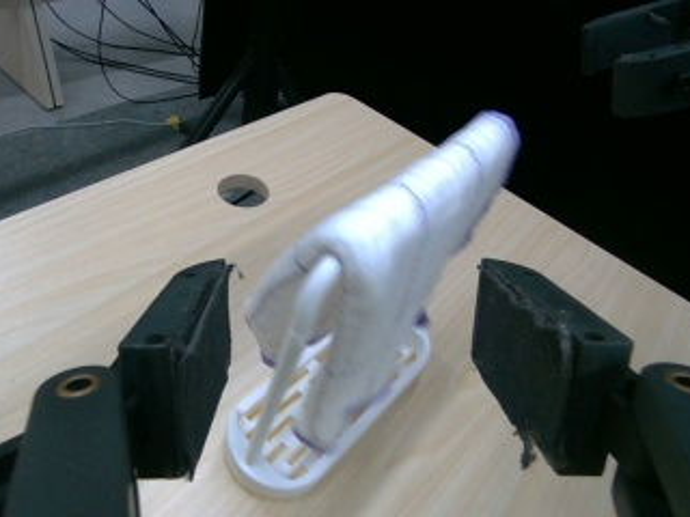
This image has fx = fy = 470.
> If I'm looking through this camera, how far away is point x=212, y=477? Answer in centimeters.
It's roughly 26.7 centimeters from the lens.
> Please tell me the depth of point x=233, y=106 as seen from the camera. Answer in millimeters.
Its depth is about 1643 millimeters.
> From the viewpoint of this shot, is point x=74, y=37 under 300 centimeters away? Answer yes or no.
Yes.
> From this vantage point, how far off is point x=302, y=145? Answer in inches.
Its depth is about 20.4 inches.
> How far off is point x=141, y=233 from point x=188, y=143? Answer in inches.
~43.1 inches
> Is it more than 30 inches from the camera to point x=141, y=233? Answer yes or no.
No.
